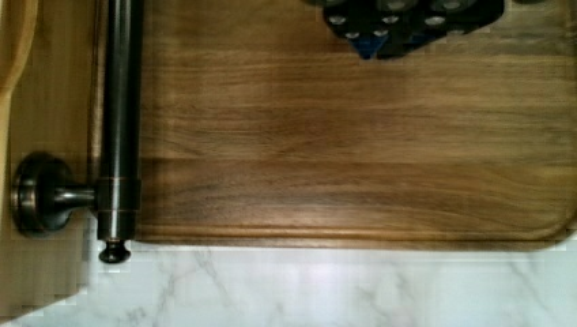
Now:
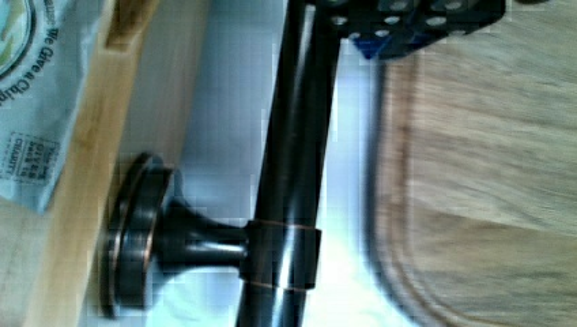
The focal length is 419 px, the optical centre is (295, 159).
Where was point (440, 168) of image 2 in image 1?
hidden
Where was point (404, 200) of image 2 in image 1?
hidden
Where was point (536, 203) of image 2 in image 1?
[196, 140]
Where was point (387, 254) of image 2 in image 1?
hidden
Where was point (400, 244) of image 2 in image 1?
hidden
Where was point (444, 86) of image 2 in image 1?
hidden
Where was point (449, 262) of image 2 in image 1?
hidden
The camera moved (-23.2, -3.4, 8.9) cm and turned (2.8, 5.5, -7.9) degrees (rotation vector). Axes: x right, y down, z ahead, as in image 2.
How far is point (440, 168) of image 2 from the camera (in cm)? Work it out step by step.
Match in image 1: hidden, so can't triangulate
Estimated depth ≈ 22.1 cm
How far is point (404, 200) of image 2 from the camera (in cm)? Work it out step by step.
Match in image 1: hidden, so can't triangulate
Estimated depth ≈ 21.7 cm
